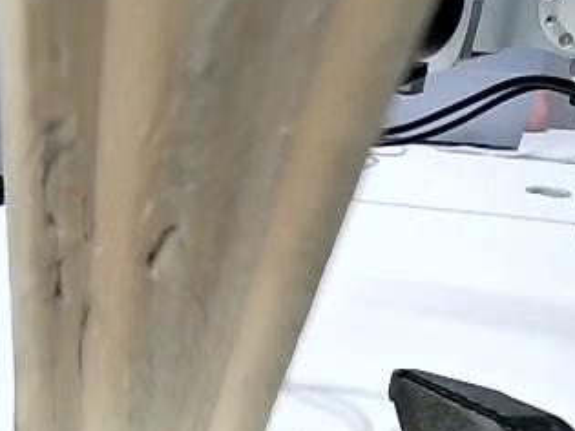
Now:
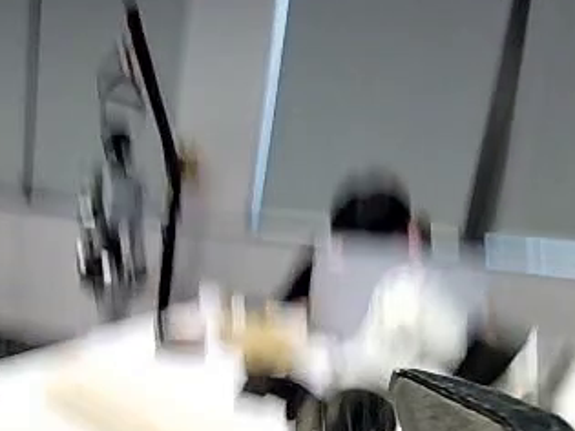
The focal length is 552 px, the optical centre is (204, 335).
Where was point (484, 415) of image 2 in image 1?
on the gripper
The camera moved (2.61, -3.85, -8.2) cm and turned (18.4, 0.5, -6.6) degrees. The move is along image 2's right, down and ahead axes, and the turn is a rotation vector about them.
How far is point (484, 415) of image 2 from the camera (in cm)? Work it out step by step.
In image 1: it moves with the camera, so can't triangulate
Depth by eye ≈ 7.2 cm
